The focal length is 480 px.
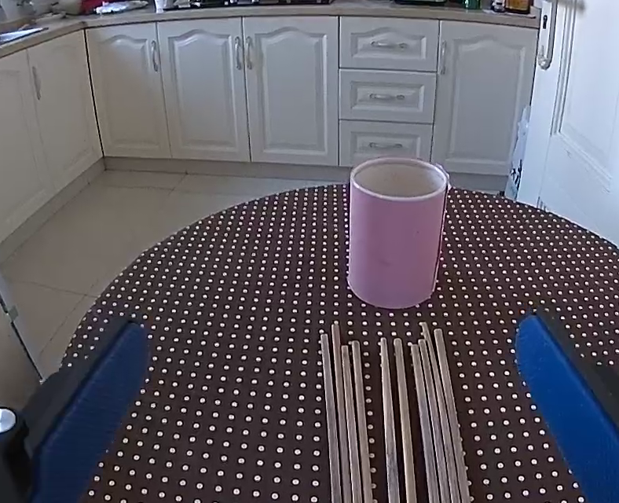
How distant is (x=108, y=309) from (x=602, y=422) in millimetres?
397

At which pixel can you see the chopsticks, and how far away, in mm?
[401, 494], 258 mm

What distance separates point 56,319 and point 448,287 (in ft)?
4.28

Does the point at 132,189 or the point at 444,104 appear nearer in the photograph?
the point at 444,104

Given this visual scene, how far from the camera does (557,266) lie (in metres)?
0.43

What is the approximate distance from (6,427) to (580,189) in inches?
34.11

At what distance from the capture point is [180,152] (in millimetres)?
2084

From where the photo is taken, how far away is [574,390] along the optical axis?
82mm

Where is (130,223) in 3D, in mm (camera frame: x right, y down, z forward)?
(-692, -95, 1792)

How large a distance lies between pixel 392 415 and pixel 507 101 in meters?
1.71

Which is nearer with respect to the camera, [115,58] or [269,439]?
[269,439]

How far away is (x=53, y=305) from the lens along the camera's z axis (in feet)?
4.59

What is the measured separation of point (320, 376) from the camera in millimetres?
339

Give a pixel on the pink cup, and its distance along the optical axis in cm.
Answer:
(398,233), 35.2 cm

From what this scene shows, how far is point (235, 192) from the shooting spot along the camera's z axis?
6.515 ft

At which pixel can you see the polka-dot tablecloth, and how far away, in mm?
(212,486), 264 mm

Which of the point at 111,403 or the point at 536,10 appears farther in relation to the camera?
the point at 536,10

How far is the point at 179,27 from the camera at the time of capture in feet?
5.76

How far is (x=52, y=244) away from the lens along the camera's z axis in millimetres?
1680

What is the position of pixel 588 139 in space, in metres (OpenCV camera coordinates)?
(0.471, -0.177, 0.705)
